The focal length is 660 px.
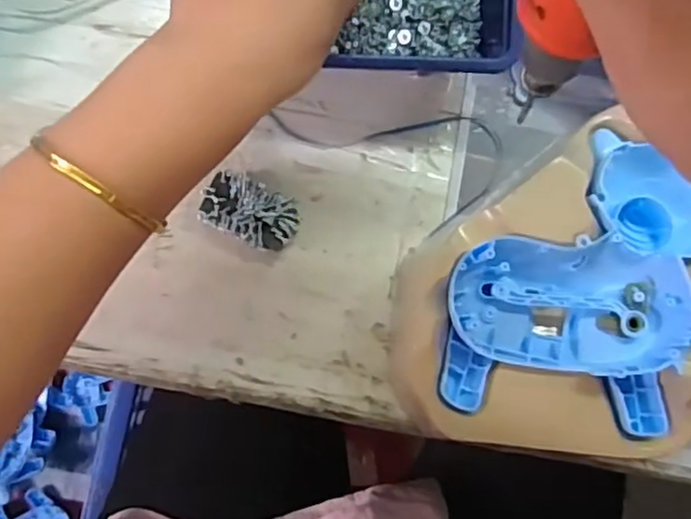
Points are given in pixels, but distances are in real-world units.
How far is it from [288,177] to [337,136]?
3.7 centimetres

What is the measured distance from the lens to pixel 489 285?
13.37 inches

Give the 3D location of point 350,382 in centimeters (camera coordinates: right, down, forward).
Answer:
(0.2, 6.8, 36.7)

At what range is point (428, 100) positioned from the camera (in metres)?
0.388

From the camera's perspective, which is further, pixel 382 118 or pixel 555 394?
pixel 382 118

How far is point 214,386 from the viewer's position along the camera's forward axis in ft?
1.173

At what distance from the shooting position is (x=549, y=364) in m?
0.337

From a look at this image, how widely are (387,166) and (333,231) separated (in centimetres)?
4.9

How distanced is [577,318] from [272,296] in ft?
0.535

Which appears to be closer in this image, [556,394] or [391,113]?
[556,394]

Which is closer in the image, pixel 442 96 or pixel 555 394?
pixel 555 394

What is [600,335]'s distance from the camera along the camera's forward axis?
1.131ft

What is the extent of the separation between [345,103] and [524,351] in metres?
0.169

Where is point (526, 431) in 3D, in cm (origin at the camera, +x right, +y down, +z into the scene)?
(9.0, 8.6, 33.4)

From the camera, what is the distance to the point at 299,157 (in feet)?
1.233

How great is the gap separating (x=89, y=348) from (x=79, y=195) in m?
0.149

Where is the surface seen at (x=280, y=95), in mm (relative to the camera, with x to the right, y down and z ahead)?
(-27, -67, 267)

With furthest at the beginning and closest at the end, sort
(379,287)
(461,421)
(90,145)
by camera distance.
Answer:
(379,287), (461,421), (90,145)

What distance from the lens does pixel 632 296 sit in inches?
13.55

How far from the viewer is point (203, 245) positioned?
0.366 metres

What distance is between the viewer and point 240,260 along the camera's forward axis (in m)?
0.366

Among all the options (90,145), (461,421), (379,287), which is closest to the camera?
(90,145)

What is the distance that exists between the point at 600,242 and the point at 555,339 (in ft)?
0.181
